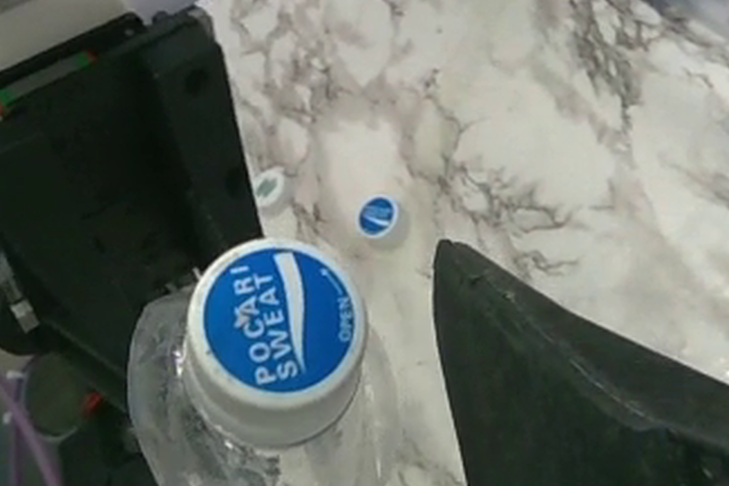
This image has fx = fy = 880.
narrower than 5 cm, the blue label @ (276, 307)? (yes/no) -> yes
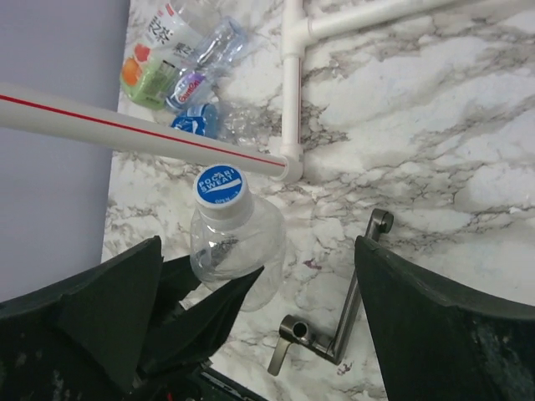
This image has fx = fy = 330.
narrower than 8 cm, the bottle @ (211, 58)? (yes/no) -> yes
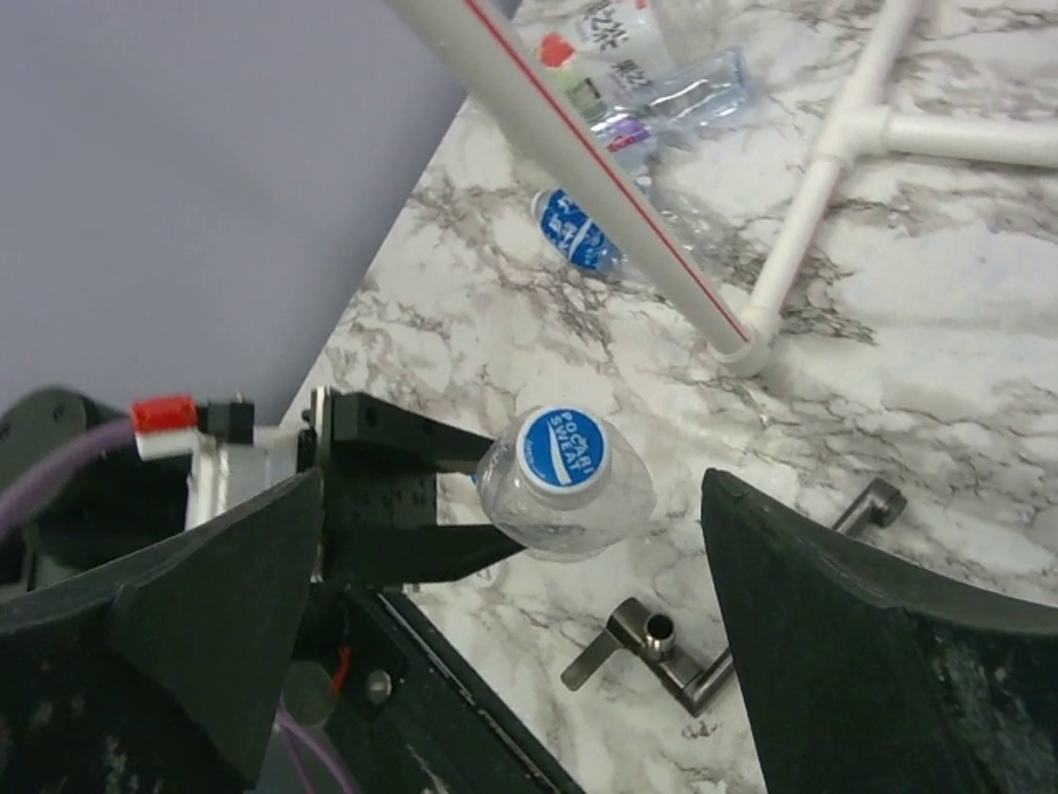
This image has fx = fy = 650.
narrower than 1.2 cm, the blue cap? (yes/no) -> no
